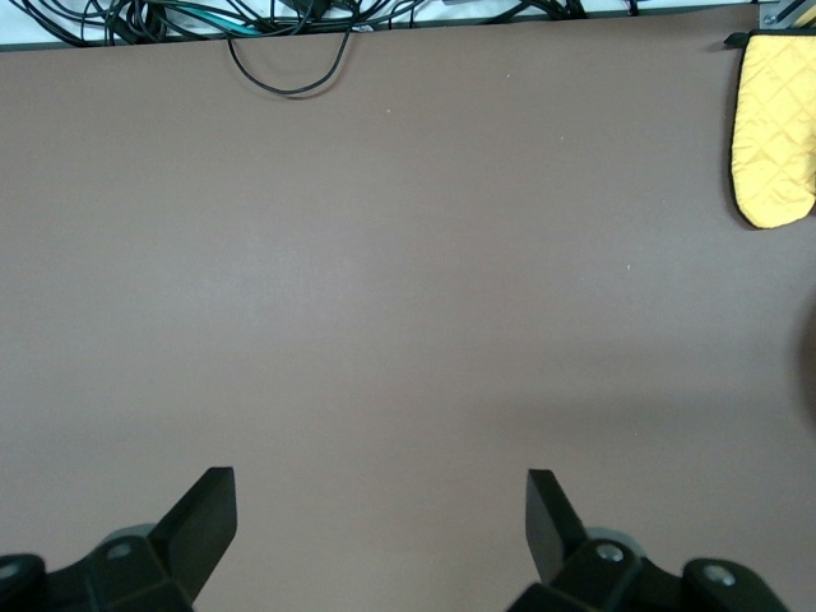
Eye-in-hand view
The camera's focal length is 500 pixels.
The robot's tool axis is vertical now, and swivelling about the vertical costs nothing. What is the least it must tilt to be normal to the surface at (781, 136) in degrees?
6
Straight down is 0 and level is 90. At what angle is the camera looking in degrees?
3
